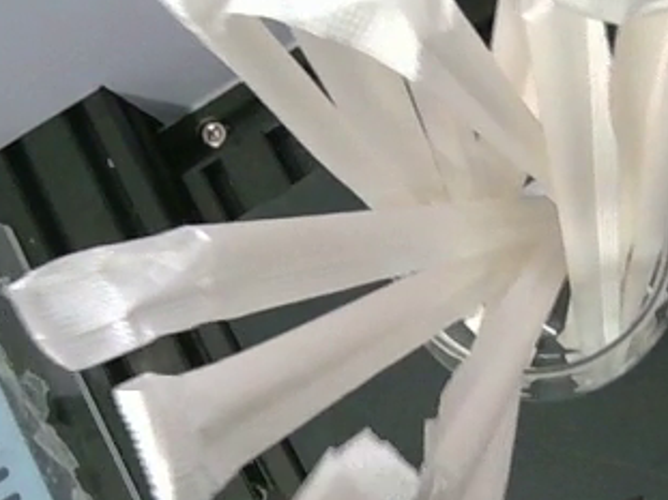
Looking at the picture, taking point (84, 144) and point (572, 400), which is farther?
point (84, 144)

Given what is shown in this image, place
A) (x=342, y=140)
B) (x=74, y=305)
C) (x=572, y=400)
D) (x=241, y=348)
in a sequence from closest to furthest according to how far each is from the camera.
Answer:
(x=74, y=305) → (x=342, y=140) → (x=572, y=400) → (x=241, y=348)

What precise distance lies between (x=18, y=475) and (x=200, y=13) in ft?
0.937

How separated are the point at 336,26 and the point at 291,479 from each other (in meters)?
0.244

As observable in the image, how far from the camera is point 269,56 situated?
111 mm

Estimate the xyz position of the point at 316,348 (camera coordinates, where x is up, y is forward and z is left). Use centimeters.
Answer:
(-1.3, 11.6, 0.2)

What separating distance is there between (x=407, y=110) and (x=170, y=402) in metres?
0.078

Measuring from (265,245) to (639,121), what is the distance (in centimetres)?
5.3

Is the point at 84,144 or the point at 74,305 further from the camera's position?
the point at 84,144

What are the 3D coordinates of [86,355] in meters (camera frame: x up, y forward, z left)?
(-0.011, 0.090, 0.025)

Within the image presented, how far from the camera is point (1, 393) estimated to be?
1.125ft

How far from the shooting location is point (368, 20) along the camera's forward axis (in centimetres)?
9.3

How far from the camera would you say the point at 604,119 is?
117 mm

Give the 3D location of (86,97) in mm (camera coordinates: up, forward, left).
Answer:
(61, 353, 97)

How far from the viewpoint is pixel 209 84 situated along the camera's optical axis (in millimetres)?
382

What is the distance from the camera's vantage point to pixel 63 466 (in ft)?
1.085

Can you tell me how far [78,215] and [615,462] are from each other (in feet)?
0.735

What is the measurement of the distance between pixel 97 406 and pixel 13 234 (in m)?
0.077

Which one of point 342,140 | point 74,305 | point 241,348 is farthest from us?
point 241,348

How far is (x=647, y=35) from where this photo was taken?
9.6cm

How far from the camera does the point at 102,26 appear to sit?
0.317 metres

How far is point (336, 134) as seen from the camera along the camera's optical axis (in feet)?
0.447
